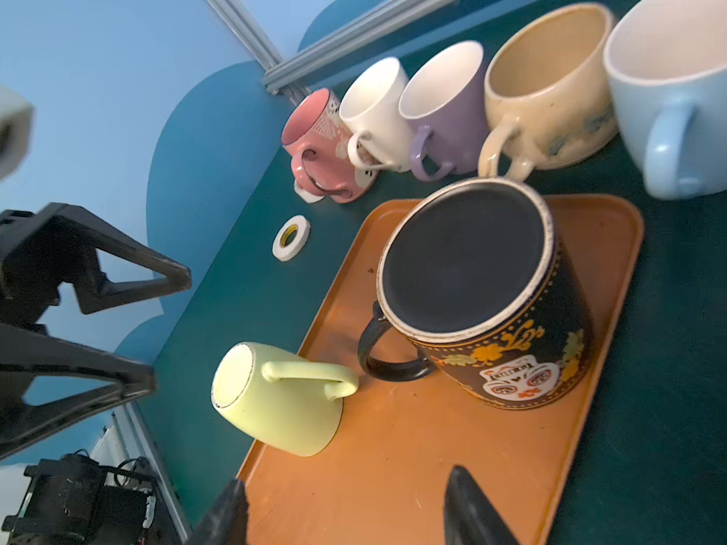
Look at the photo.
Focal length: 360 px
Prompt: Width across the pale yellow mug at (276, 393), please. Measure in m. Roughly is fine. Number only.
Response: 0.08

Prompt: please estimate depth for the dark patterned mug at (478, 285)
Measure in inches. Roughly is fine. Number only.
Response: 7

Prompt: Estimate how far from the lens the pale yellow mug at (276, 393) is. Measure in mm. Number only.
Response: 295

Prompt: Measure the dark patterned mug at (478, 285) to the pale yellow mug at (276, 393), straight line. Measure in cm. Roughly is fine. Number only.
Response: 18

